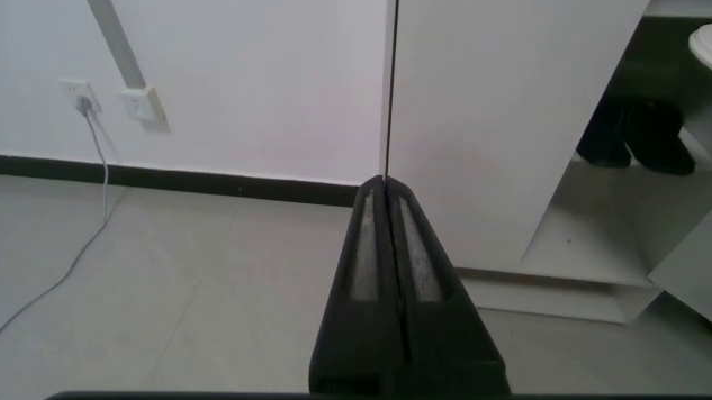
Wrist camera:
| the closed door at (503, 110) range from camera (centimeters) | 43.7 |
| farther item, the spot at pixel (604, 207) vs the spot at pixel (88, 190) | spot at pixel (88, 190) |
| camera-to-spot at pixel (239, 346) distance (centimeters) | 67.0 |
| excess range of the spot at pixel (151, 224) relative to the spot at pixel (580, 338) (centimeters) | 20.0 |
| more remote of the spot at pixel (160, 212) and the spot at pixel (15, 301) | spot at pixel (160, 212) |
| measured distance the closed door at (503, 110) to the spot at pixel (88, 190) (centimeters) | 104.1 |
